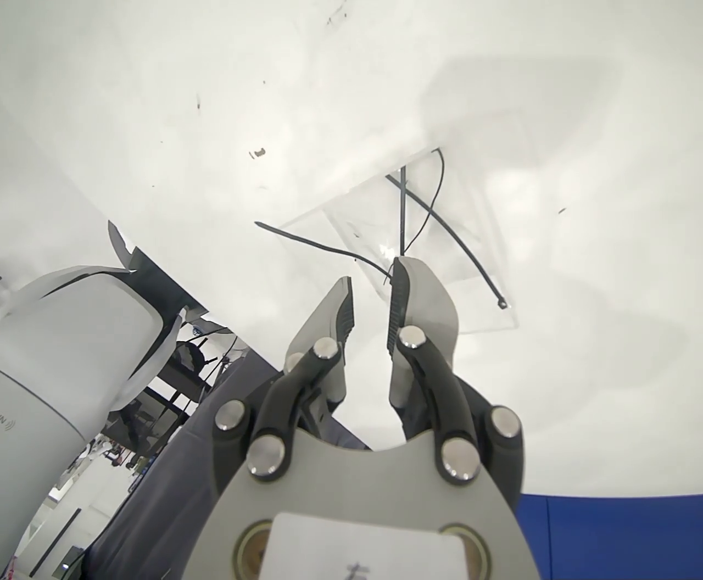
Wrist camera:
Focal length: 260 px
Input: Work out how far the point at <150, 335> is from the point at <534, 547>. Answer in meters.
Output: 0.674 meters
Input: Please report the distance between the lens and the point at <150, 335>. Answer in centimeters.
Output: 42.5 centimeters
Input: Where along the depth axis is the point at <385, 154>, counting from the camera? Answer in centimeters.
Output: 12.7 centimeters
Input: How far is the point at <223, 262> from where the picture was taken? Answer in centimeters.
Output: 22.0 centimeters
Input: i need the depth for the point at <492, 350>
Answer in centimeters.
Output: 18.3 centimeters
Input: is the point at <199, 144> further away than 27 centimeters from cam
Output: nope
